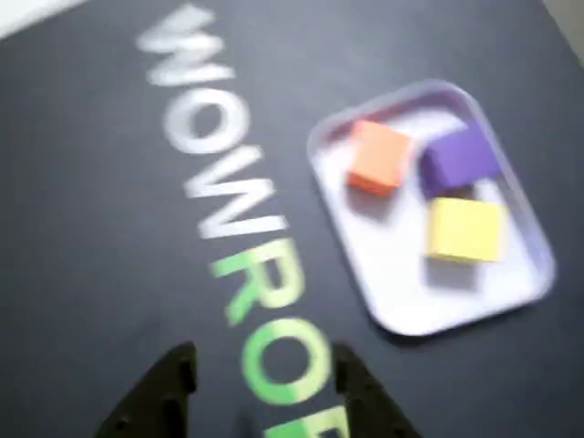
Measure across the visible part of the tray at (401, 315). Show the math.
True size ≈ 11.1 cm
Opposite edges: (386, 95), (475, 321)
Apparent size = √((475 − 386)² + (321 − 95)²) = 243 px
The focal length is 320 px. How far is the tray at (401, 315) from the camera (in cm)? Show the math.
Depth = focal length × true size ÷ apparent size = 320 × 11.1 ÷ 243 = 14.6 cm
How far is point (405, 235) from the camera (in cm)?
15.3
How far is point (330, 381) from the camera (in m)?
0.147
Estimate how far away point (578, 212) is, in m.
0.151
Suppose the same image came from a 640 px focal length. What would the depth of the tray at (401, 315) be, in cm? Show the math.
Depth = focal length × true size ÷ apparent size = 640 × 11.1 ÷ 243 = 29.2 cm
